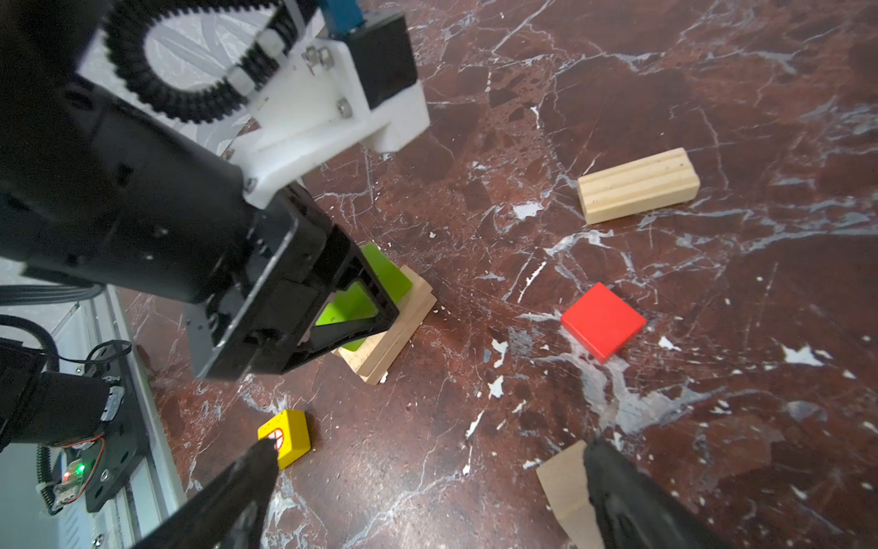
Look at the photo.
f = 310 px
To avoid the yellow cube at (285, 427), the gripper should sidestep right.
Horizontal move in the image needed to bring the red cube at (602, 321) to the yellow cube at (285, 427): left.
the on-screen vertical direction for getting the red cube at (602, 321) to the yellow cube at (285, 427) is down
